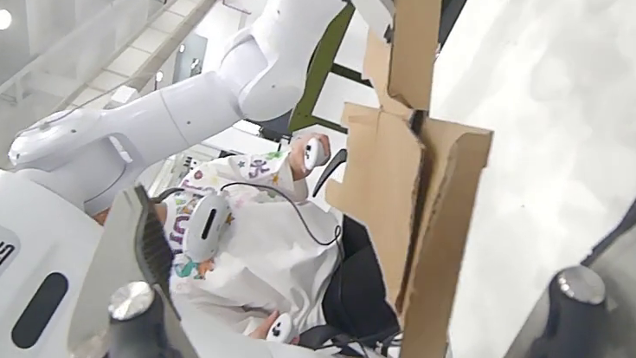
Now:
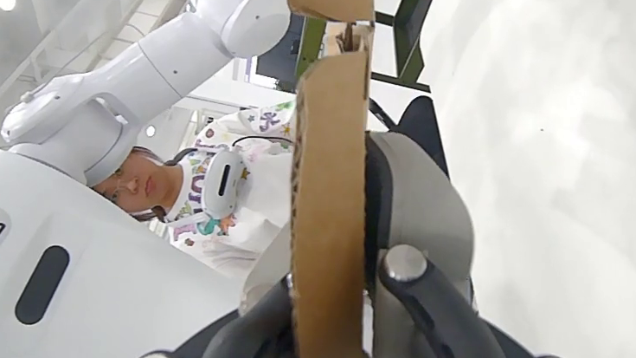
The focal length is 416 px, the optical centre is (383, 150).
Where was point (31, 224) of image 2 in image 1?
[38, 250]
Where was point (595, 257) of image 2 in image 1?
hidden
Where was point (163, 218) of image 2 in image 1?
hidden
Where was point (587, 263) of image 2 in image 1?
hidden
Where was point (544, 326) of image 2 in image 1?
out of view
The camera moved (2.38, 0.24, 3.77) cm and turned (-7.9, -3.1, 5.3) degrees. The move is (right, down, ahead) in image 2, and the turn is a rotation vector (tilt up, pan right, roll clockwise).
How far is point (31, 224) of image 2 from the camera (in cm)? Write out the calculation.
Same point in image 1: (38, 250)
Lens distortion: too large to triangulate
Depth ≈ 34.2 cm
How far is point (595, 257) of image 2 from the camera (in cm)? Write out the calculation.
Same point in image 1: hidden, so can't triangulate
Depth ≈ 27.8 cm
